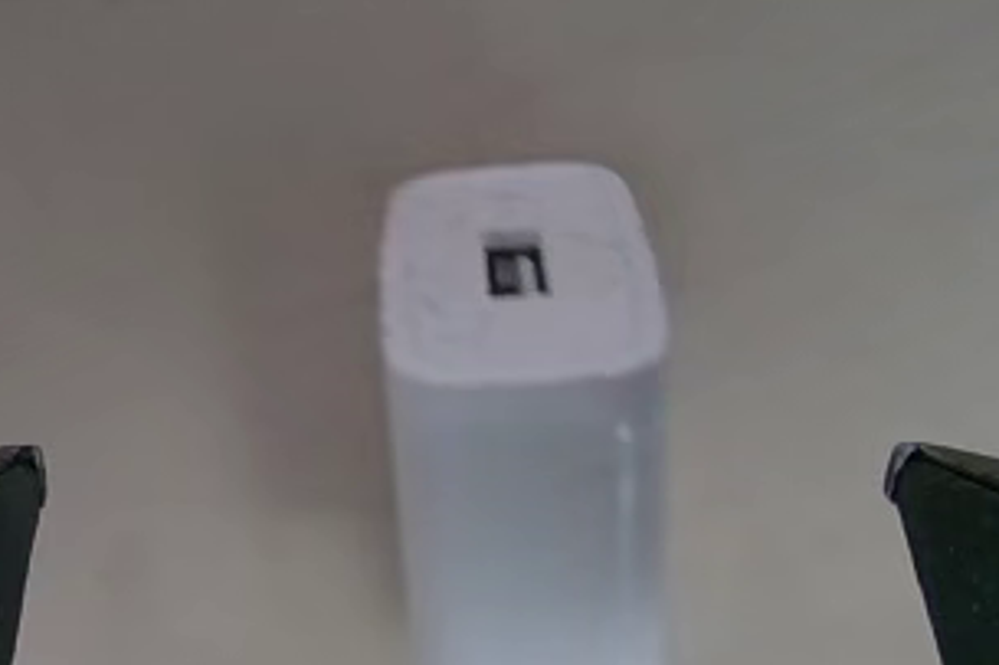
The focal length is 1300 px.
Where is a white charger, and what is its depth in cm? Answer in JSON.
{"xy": [522, 466], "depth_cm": 10.5}
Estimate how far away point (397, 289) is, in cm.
10.6
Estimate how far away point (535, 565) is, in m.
0.110
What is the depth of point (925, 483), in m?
0.098
